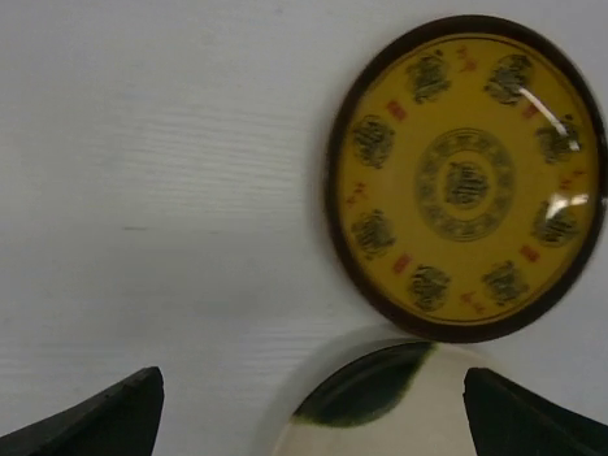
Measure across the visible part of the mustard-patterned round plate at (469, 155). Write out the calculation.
Actual span ≈ 15.6 cm
Edge pixels: (467, 16), (467, 341)
Apparent span = 341 - 16 = 325 px
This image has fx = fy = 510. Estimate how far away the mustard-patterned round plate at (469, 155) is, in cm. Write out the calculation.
Depth = focal length * actual span / apparent span = 510 * 15.6 / 325 = 24.5 cm
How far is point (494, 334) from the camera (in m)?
0.264
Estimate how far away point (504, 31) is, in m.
0.242
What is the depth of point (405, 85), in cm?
24.1
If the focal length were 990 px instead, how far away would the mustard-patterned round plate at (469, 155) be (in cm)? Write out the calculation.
Depth = focal length * actual span / apparent span = 990 * 15.6 / 325 = 47.5 cm
